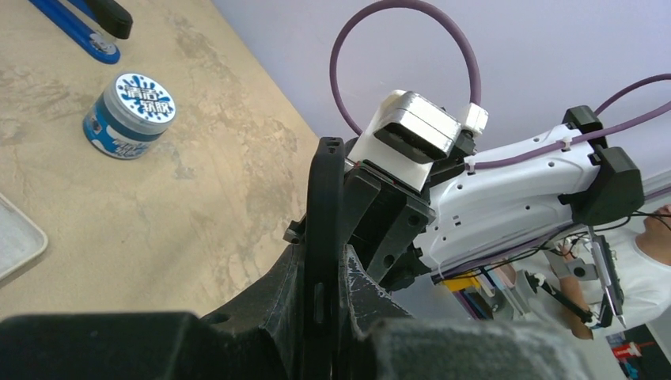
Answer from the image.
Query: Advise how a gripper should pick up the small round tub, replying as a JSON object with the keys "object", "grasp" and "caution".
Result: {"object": "small blue-and-white tub", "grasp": "close the fingers on opposite sides of its round body from above", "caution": "keep it upright and squeeze gently so the lid stays on"}
Query: Could you figure out which of the object near (323, 198) and the blue-lidded jar near (126, 115) is farther away?
Result: The blue-lidded jar.
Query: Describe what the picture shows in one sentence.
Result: A robot's wrist camera looks past its dark gripper at a tan tabletop holding a small blue-and-white tub, part of a white tray and a blue-and-black tool, with a white robot arm and a person in a white shirt off to the right.
